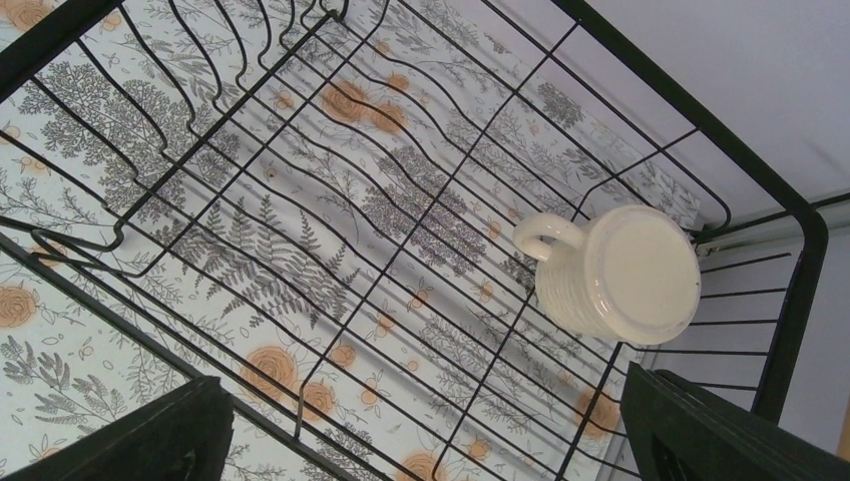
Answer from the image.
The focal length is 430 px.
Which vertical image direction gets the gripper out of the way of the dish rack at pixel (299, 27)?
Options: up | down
down
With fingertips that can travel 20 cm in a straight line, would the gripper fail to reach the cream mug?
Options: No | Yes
Yes
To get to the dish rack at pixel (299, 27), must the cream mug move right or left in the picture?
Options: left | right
left
